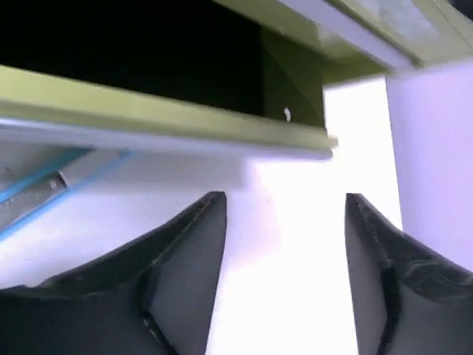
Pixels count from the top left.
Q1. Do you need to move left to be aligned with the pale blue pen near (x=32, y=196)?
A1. yep

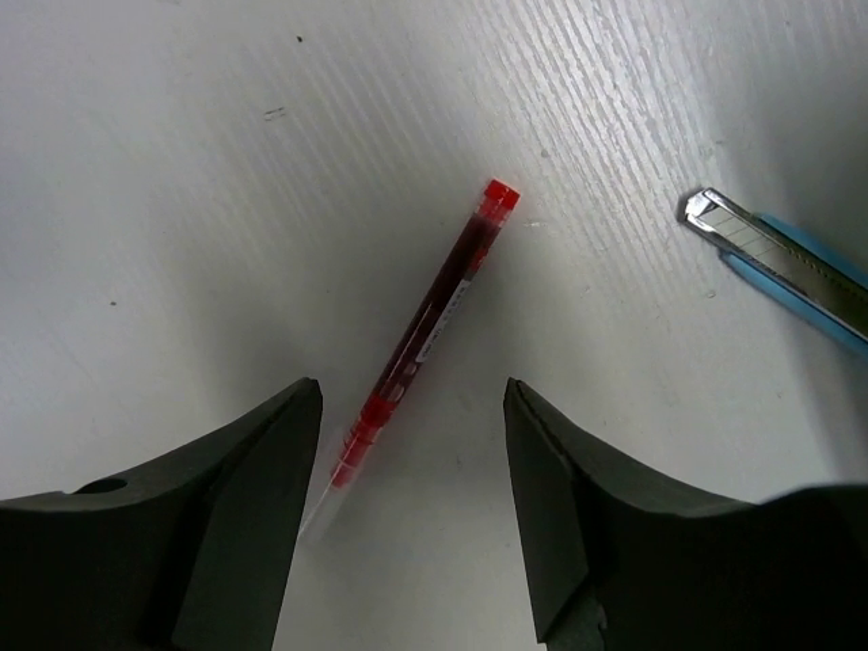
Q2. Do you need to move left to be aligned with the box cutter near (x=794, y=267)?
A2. nope

